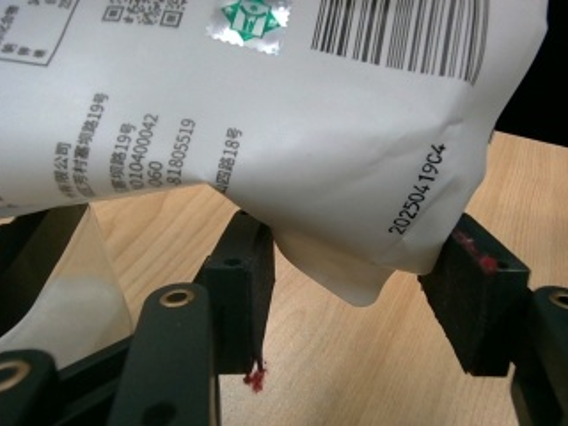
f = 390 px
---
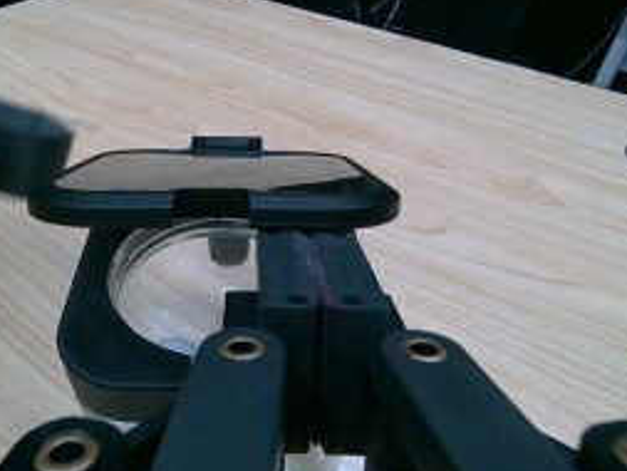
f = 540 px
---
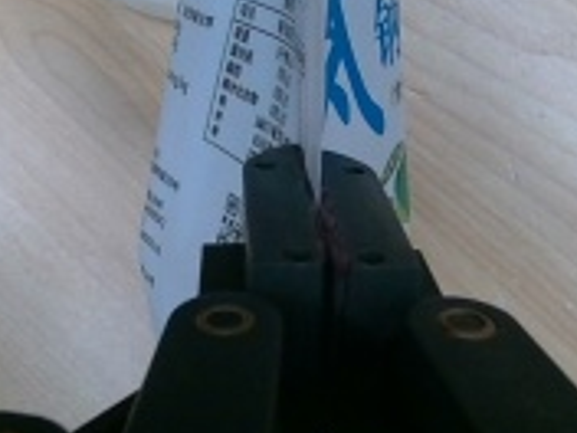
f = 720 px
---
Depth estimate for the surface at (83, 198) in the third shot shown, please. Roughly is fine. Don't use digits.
nine inches
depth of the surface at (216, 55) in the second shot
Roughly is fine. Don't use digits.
seventeen inches
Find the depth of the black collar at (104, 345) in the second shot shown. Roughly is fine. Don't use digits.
four inches
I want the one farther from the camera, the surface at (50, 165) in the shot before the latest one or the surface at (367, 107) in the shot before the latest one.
the surface at (367, 107) in the shot before the latest one
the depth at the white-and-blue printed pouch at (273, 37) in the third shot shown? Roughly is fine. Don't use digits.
five inches
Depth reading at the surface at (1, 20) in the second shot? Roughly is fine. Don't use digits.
eighteen inches
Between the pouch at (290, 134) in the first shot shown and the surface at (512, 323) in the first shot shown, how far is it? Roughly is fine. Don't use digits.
two inches
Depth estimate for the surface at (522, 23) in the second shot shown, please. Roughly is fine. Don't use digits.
sixty inches
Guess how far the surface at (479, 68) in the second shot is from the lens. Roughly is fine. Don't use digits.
eighteen inches
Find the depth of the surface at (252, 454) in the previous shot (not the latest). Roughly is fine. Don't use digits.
two inches
